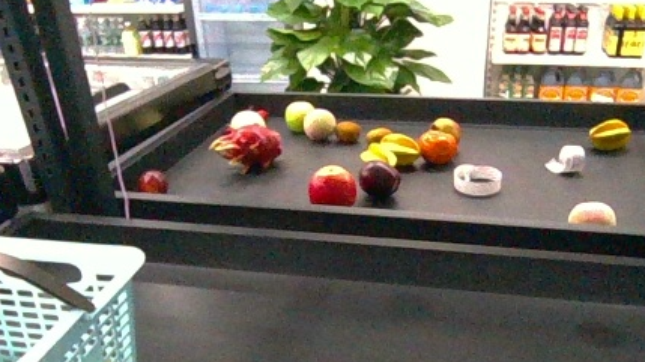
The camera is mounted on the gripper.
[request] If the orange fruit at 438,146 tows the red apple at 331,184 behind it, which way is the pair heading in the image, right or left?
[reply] Right.
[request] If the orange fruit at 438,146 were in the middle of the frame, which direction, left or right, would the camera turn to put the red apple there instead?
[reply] Left.
